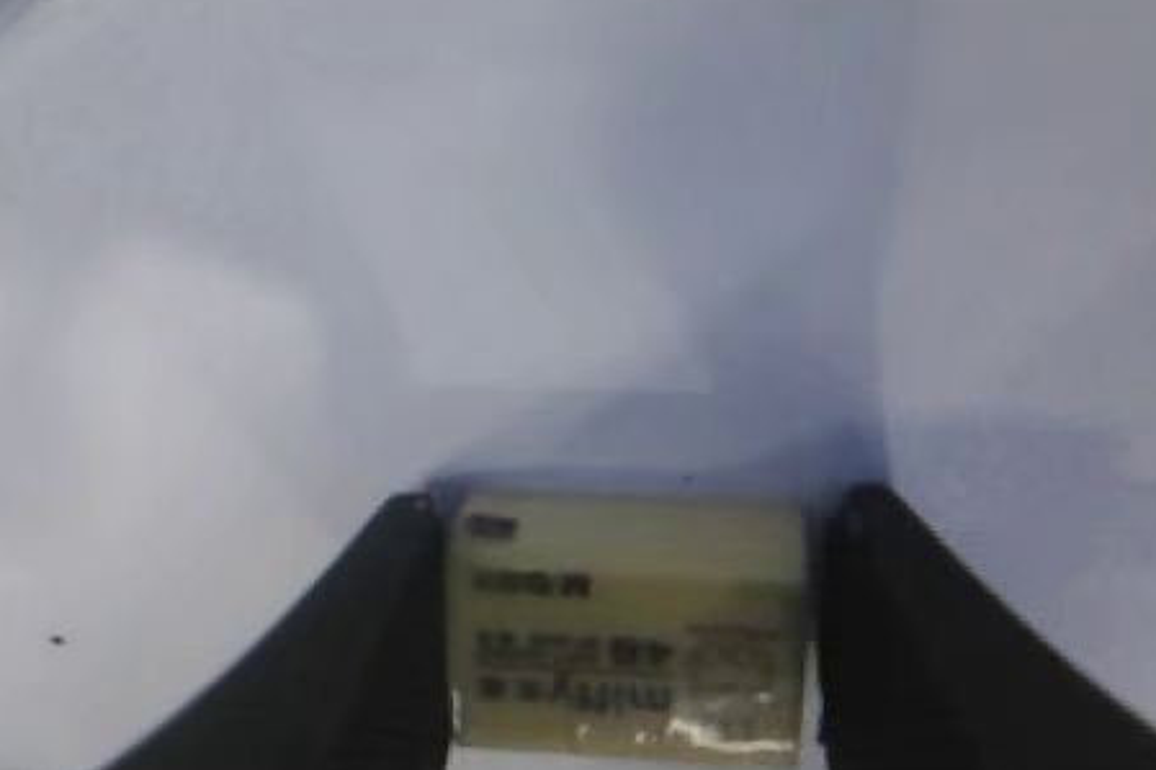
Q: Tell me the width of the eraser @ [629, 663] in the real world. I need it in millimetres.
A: I'd put it at 31 mm.
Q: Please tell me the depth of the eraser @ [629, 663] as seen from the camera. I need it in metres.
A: It's roughly 0.110 m from the lens.
